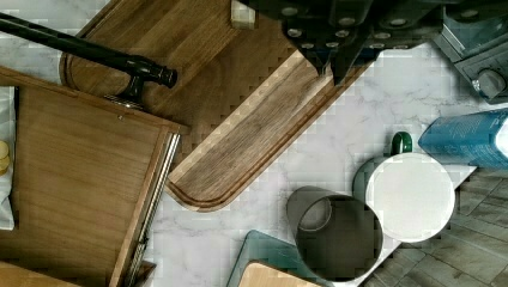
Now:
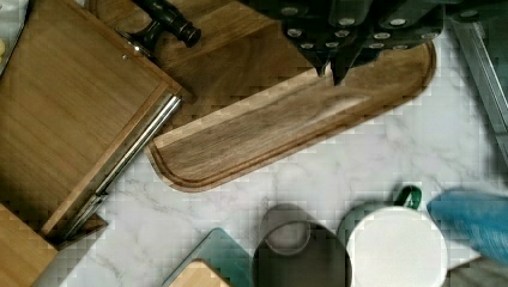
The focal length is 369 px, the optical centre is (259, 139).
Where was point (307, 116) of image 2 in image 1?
[291, 107]
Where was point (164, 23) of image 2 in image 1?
[143, 75]
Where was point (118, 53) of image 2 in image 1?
[111, 115]
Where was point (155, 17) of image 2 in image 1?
[132, 73]
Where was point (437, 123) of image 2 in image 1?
[402, 71]
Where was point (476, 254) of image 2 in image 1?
[473, 167]
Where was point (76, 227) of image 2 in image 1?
[133, 278]
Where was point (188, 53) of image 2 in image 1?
[169, 91]
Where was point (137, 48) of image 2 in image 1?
[127, 105]
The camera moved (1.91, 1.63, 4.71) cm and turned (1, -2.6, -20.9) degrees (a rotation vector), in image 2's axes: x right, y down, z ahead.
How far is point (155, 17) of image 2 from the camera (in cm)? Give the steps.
Match in image 1: (132, 73)
Lens distortion: small
With the camera's turn undone = (132, 73) rotated by (-1, 2.6, 20.9) degrees = (181, 43)
Disparity in x = 181 - 155 = 26 px
Pixels from centre = 181 - 259 = -78 px
Depth = (focal length · move right - pixels from centre · move ahead) / disparity = (369 · 1.91 - (-78) · 4.71) / 26 = (704.79 - (-367.38)) / 26 = 1072.17 / 26 = 41.2 cm
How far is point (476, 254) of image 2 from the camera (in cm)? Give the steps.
Match in image 1: (473, 167)
Lens distortion: small
With the camera's turn undone = (473, 167) rotated by (-1, 2.6, 20.9) degrees = (470, 254)
Disparity in x = 470 - 476 = -6 px, too small to triangulate
Depth ≈ 49.1 cm
